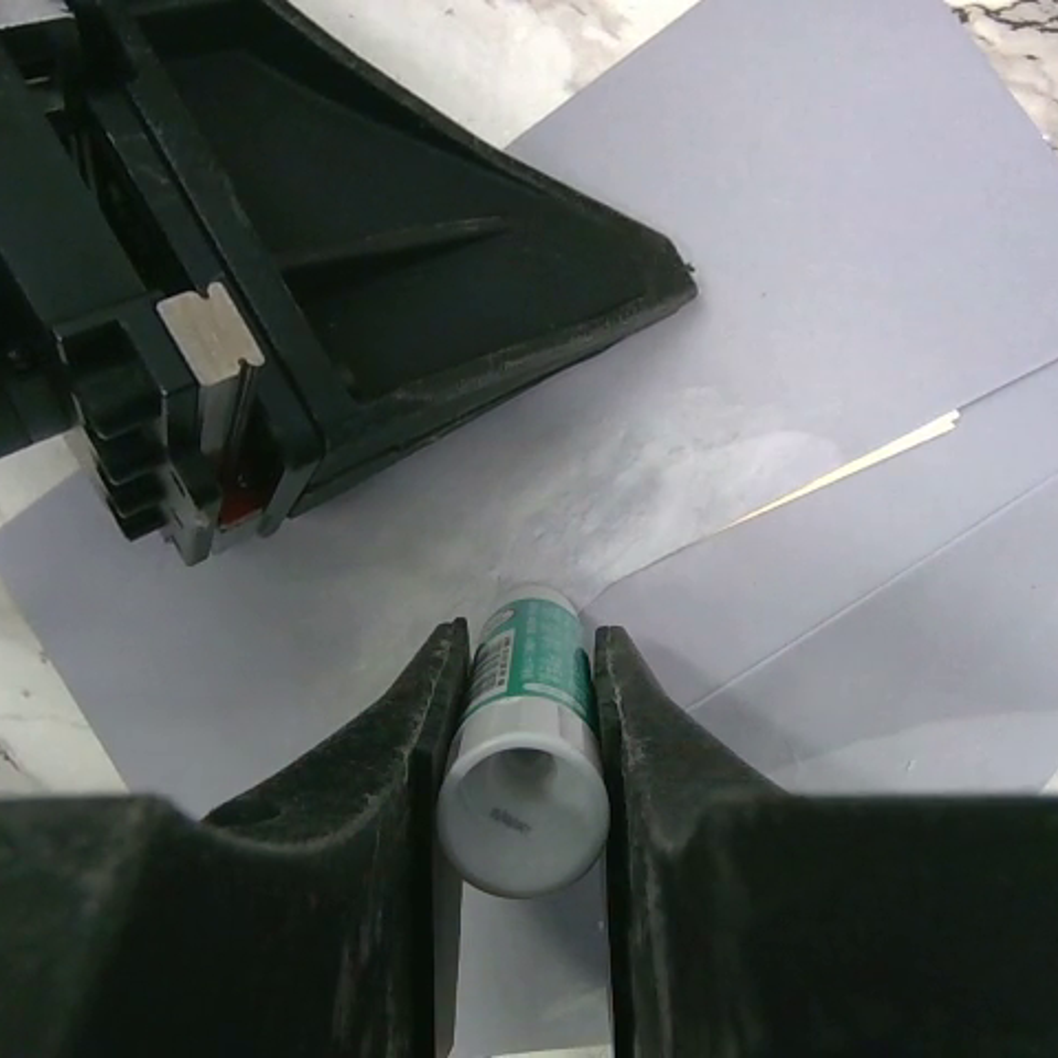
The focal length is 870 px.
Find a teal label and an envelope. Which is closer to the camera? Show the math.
Teal label: pixel (530, 651), depth ≈ 12.4 cm
Envelope: pixel (926, 622), depth ≈ 15.9 cm
Compare the depths: 12.4 < 15.9
Answer: teal label
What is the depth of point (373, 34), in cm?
17.3
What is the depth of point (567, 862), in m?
0.100
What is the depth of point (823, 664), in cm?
16.1
